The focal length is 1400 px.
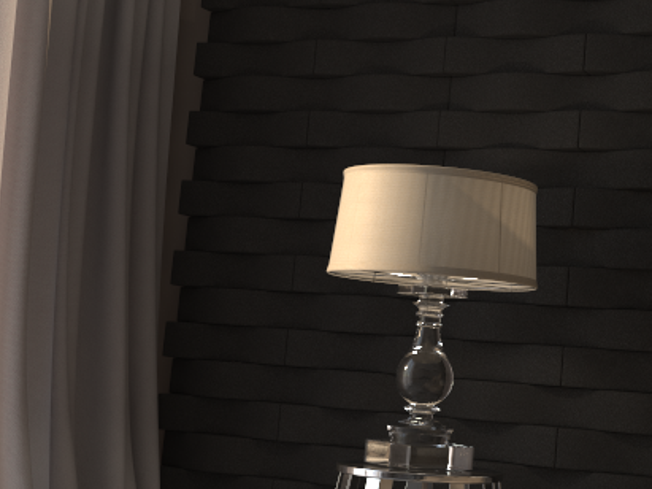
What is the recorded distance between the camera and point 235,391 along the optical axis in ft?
12.8

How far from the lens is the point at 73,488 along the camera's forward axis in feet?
11.9

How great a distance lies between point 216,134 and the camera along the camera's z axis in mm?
4063

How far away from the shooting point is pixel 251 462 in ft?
12.7

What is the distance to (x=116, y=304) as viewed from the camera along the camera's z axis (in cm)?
380

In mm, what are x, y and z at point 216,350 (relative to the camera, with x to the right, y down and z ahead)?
(-293, 290, 3995)

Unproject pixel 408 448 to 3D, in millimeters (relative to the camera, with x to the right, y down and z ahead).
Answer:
(174, 428, 2970)

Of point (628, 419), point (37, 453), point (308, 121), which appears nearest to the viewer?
point (628, 419)

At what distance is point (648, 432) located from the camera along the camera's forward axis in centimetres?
329

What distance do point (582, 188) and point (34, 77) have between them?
4.42 ft

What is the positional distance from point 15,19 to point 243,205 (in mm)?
848

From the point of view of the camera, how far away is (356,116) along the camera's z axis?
3.85 m

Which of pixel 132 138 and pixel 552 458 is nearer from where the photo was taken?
pixel 552 458

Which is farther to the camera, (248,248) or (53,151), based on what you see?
(248,248)

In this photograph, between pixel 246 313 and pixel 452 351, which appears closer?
pixel 452 351

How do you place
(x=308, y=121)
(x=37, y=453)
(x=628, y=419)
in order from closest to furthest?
(x=628, y=419) → (x=37, y=453) → (x=308, y=121)

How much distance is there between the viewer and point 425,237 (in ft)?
9.50

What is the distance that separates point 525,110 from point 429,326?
2.54 ft

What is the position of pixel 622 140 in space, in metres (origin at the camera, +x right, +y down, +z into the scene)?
(0.74, -0.26, 3.43)

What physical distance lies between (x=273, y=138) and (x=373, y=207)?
1063 millimetres

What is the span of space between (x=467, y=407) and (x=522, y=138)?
702mm

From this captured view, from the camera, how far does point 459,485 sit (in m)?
2.91

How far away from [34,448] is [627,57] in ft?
5.68
